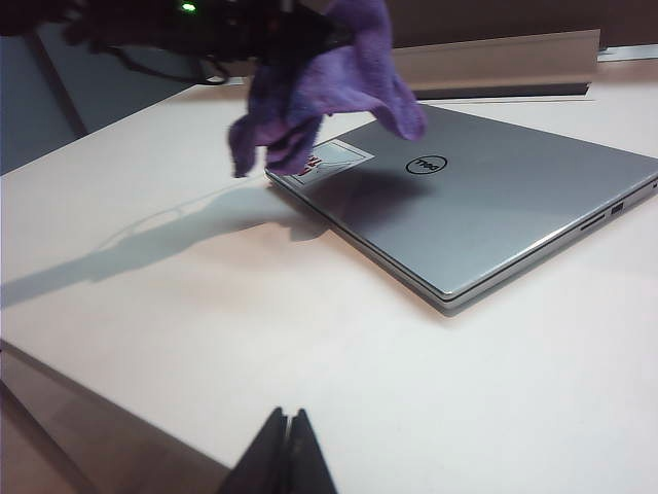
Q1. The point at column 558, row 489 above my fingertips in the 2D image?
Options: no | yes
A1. no

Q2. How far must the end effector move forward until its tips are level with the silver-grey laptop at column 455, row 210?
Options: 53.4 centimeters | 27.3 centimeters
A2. 27.3 centimeters

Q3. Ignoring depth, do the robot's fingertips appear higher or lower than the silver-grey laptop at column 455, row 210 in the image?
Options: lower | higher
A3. lower

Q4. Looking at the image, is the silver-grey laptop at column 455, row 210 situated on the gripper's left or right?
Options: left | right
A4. right

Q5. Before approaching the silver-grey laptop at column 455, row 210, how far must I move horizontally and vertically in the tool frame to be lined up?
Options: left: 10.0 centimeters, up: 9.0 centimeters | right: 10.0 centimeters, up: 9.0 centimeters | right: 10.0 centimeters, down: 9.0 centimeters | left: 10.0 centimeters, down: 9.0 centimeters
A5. right: 10.0 centimeters, down: 9.0 centimeters

